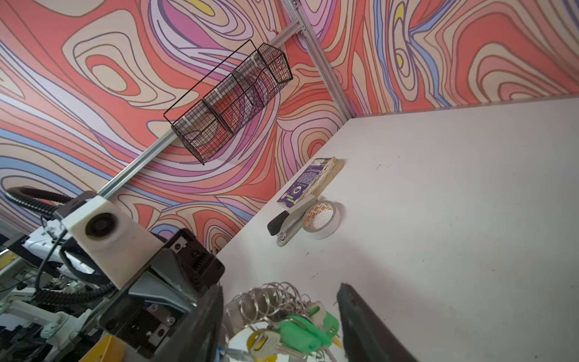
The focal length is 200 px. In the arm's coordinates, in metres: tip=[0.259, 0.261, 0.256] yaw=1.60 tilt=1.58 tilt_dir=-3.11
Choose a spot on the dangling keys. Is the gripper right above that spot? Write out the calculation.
Dangling keys: pixel (301, 335)
Spot straight below the gripper: below the picture
Offset right in the picture ~ -0.031 m
Offset up in the picture ~ 0.028 m
Picture right, in the arm's axes = (cos(yaw), sin(yaw)) = (cos(1.60), sin(1.60)) = (-0.029, 1.000)
Picture up, in the arm's axes = (-sin(yaw), cos(yaw)) = (-1.000, -0.029)
Move = offset right * picture right + offset up * picture up = -0.031 * (-0.029, 1.000) + 0.028 * (-1.000, -0.029) = (-0.027, -0.032) m
Goal = tip + move = (0.259, 0.261) + (-0.027, -0.032) = (0.232, 0.229) m
Length of the move = sqrt((-0.027)**2 + (-0.032)**2) = 0.042 m
Lined up (within 0.02 m)? 0.042 >= 0.02, so no
